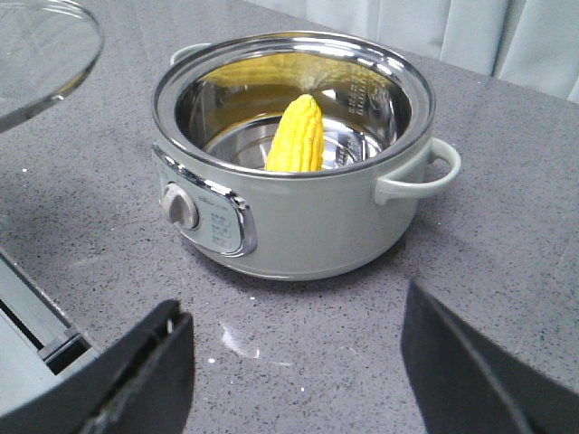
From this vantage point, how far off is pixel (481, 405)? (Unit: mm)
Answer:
73mm
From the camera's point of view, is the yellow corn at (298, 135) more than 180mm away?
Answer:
yep
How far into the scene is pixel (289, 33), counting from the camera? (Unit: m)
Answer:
0.461m
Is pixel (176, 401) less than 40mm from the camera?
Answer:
nope
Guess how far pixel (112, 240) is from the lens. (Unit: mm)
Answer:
438mm
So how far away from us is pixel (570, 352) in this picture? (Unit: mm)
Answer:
351mm
